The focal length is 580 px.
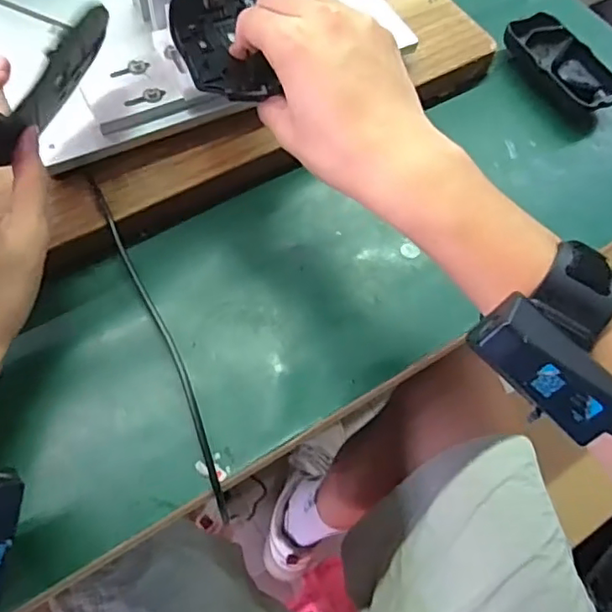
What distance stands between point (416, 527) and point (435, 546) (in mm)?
26

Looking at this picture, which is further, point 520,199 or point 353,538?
point 353,538

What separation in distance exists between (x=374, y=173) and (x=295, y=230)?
0.470ft

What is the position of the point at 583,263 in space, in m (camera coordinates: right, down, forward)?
(0.132, -0.021, 0.280)

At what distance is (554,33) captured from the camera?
501 millimetres

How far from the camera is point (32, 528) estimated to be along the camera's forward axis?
0.329 m

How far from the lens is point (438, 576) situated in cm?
50.7

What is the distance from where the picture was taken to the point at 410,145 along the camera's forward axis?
0.288 metres

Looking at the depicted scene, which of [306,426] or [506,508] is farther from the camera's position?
[506,508]

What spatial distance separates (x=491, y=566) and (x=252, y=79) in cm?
42.5

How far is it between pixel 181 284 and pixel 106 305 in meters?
0.052

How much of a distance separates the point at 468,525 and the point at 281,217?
0.305 metres

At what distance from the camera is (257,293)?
40.1 cm

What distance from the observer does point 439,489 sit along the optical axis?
20.98 inches

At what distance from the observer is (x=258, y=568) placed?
101.4cm

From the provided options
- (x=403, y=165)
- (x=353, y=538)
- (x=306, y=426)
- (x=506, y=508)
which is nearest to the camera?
(x=403, y=165)

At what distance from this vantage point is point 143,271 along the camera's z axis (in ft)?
1.318

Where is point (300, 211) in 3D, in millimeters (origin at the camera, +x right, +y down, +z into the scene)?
(-5, -72, 433)

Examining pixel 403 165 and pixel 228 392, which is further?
pixel 228 392

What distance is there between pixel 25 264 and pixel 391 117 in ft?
0.684

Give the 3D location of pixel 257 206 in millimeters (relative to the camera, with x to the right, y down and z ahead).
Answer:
(-37, -76, 433)

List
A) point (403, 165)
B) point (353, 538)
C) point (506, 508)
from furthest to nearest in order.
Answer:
point (353, 538) → point (506, 508) → point (403, 165)

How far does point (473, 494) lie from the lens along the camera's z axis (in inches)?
20.24
